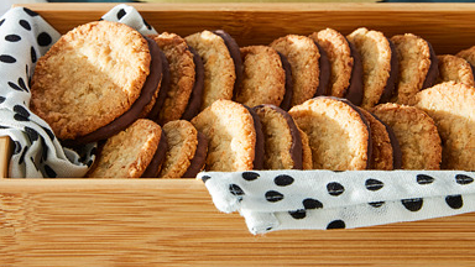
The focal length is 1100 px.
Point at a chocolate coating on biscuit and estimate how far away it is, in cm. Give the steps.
Position in the image: (136, 104)
Edges: (72, 146), (162, 53)
Size in pixels = sqrt((162 - 72)^2 + (146 - 53)^2) = 129 px
Real size: about 7.4 cm
Depth = focal length * real size / size in pixels = 1100 * 7.4 / 129 = 63.1 cm
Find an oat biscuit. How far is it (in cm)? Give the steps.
Position in the image: (95, 80)
Edges: (40, 115), (155, 43)
Size in pixels = sqrt((155 - 40)^2 + (115 - 43)^2) = 136 px
Real size: about 7.9 cm
Depth = focal length * real size / size in pixels = 1100 * 7.9 / 136 = 63.9 cm
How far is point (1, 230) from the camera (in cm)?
55.9
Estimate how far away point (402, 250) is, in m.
0.577
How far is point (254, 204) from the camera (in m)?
0.539
